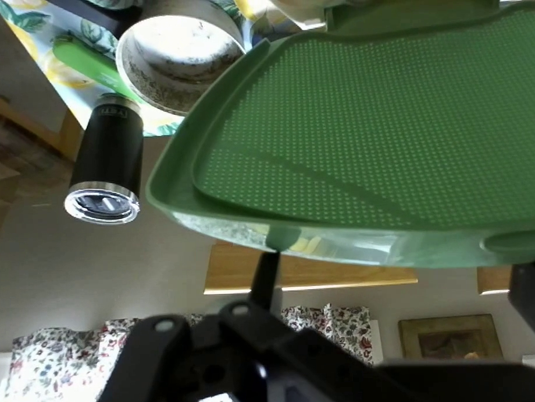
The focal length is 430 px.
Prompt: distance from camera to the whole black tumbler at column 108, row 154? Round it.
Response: I'd say 59 centimeters.

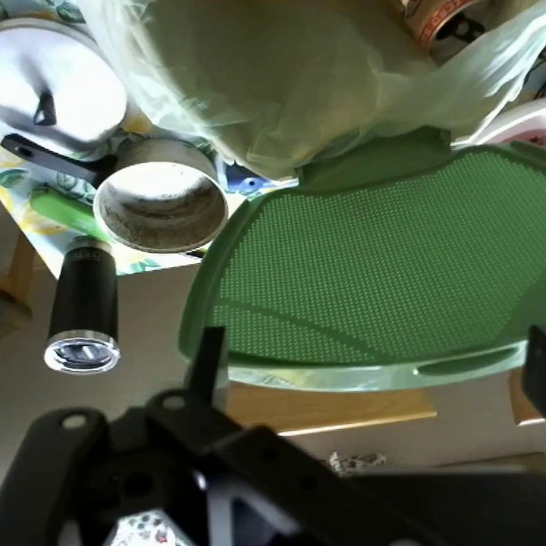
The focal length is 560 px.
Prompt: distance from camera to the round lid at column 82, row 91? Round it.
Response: I'd say 58 centimeters.

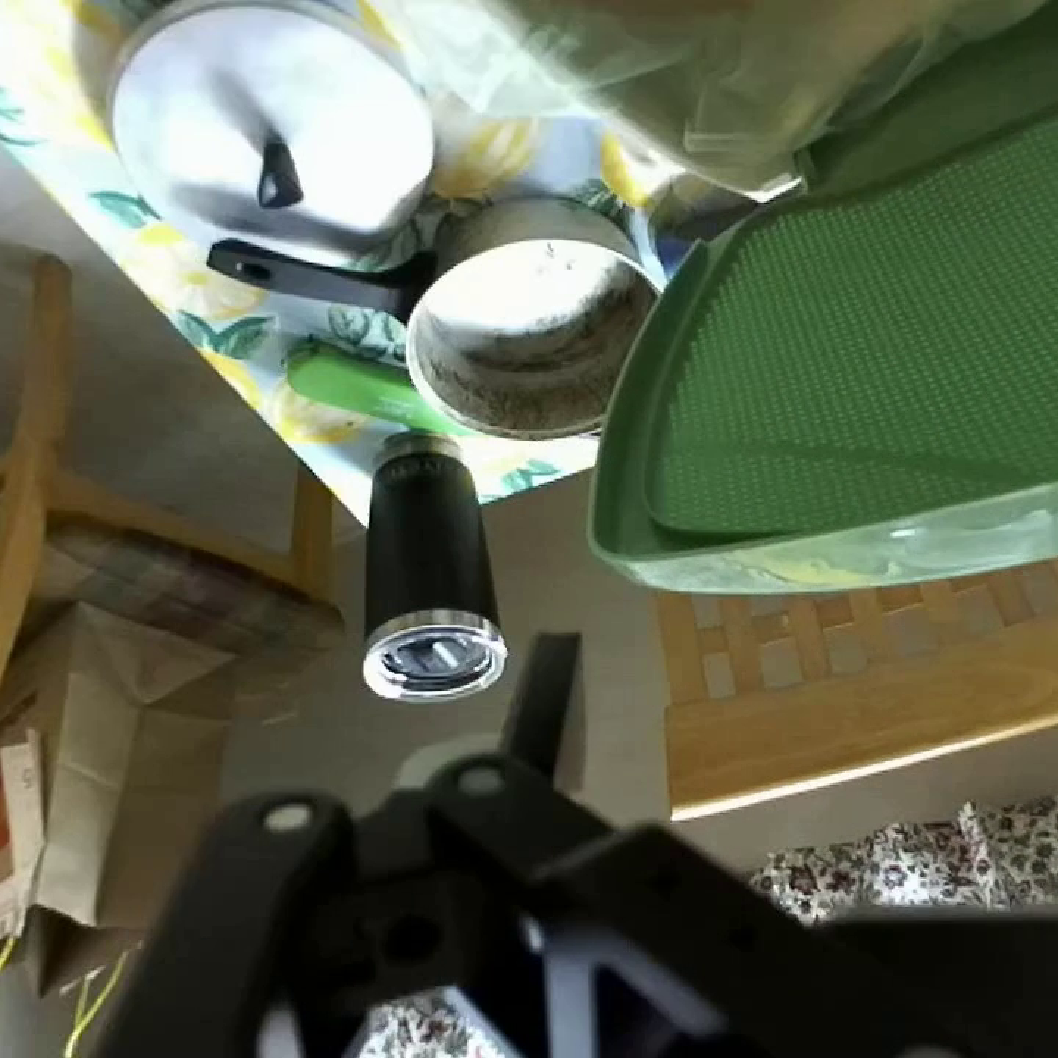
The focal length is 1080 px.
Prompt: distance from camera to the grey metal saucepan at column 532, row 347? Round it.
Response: I'd say 73 centimeters.

